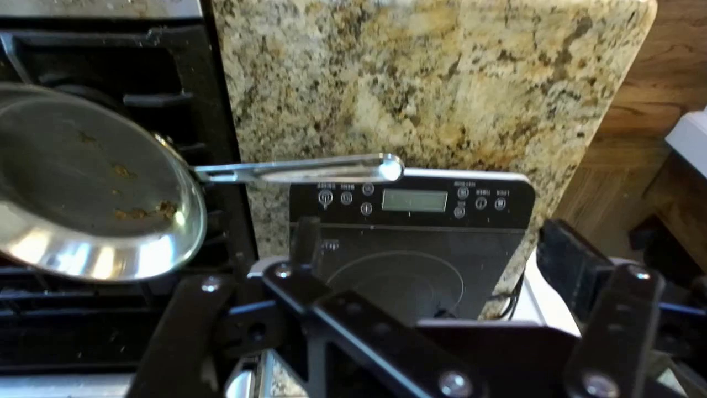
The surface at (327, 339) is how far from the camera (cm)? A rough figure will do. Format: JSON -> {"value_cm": 9}
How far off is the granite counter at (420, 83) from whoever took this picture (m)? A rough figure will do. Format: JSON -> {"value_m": 0.43}
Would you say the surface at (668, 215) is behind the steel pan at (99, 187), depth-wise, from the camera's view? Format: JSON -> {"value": true}
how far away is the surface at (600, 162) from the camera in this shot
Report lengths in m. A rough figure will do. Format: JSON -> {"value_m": 1.76}
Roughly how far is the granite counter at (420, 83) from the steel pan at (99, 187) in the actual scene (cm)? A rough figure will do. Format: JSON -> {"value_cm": 37}
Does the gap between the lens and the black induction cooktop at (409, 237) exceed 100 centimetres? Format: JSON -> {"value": false}
